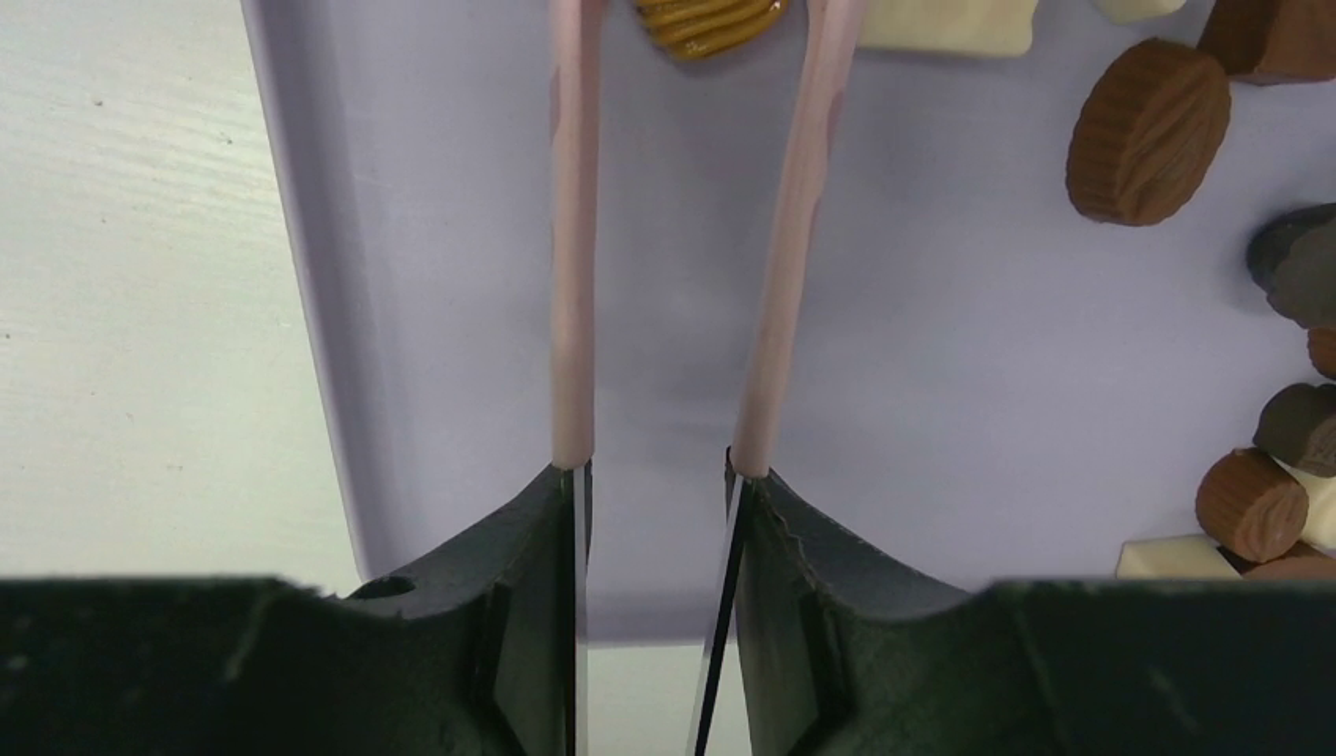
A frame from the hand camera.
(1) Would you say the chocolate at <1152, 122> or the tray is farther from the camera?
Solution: the tray
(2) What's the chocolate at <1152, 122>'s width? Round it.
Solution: 3cm
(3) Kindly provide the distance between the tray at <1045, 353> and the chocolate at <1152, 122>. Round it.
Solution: 6cm
